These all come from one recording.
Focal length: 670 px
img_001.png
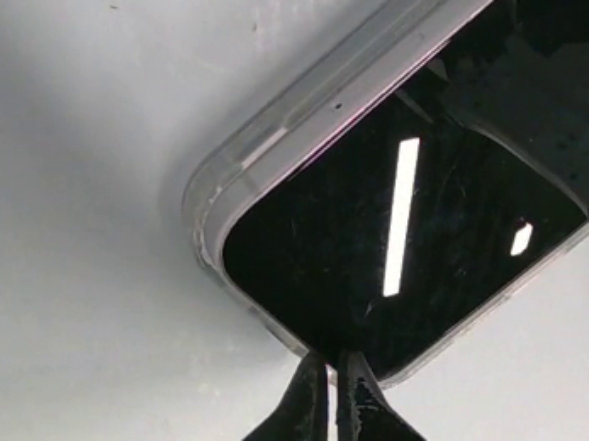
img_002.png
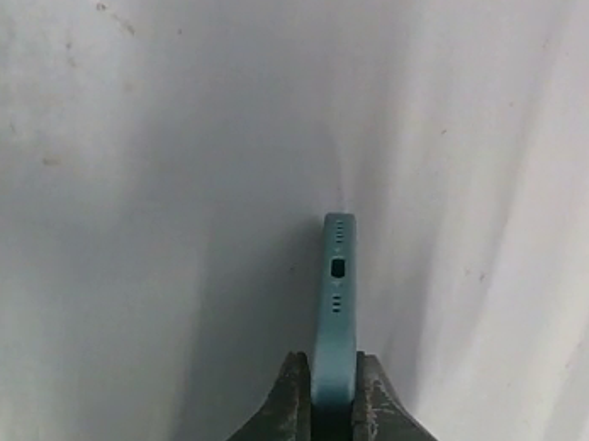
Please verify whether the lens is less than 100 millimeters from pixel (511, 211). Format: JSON {"value": false}
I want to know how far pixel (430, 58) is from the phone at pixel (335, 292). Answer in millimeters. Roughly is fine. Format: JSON {"value_mm": 70}
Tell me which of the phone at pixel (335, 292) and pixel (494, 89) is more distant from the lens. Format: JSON {"value": "pixel (494, 89)"}
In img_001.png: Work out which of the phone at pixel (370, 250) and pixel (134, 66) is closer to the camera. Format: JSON {"value": "pixel (134, 66)"}
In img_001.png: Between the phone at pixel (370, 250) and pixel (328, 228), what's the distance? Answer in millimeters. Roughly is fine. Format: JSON {"value_mm": 12}
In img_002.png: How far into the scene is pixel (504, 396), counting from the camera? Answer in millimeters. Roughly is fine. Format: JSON {"value_mm": 281}
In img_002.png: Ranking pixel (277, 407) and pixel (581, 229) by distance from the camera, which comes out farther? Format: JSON {"value": "pixel (581, 229)"}
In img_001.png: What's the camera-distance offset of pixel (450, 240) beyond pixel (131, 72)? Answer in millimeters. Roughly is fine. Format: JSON {"value_mm": 32}
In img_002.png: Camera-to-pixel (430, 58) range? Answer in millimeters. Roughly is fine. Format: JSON {"value_mm": 166}
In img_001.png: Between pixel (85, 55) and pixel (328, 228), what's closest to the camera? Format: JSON {"value": "pixel (85, 55)"}
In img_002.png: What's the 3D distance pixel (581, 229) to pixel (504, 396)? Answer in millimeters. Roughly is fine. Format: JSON {"value_mm": 80}
